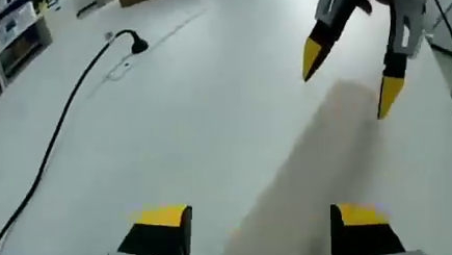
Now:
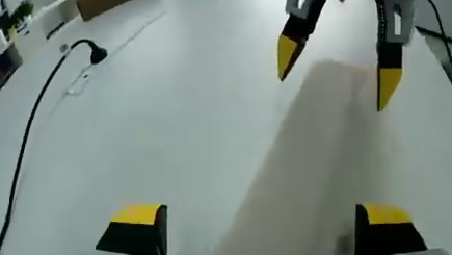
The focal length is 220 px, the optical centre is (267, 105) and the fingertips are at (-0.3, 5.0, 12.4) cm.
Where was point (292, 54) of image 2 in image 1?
[317, 57]
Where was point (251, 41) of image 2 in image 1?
[283, 47]
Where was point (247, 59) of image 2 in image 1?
[279, 66]
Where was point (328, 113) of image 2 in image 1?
[343, 126]
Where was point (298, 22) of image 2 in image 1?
[324, 28]
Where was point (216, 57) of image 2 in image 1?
[252, 61]
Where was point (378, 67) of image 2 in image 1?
[383, 76]
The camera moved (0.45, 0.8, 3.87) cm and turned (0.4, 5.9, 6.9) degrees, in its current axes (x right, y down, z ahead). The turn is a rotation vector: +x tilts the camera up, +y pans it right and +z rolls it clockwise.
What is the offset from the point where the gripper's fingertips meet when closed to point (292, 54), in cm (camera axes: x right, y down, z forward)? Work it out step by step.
Same point in image 1: (317, 57)
Lens distortion: small
With the camera's turn undone = (317, 57) rotated by (-0.4, -5.9, -6.9) degrees = (288, 55)
Parallax in x = 288 − 292 = -4 px, too small to triangulate
Estimated depth ≈ 20.6 cm
Right of the camera = (x − centre x) × depth / focal length = (292 − 267) × 20.6 / 220 = 2.3 cm
Down from the camera = (y − centre y) × depth / focal length = (54 − 105) × 20.6 / 220 = -4.8 cm
Offset = (right, down, depth) − fingertips = (2.3, -4.8, 20.6) − (-0.3, 5.0, 12.4) = (2.6, -9.8, 8.2) cm
Between the fingers? no
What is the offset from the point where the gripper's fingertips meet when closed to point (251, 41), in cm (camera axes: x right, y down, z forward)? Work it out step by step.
Same point in image 1: (283, 47)
Lens distortion: too large to triangulate
Estimated depth ≈ 31.9 cm
Right of the camera ≈ -2.3 cm
Down from the camera ≈ -9.6 cm
Offset = (right, down, depth) − fingertips = (-2.3, -9.6, 31.9) − (-0.3, 5.0, 12.4) = (-2.0, -14.6, 19.5) cm
Between the fingers? no
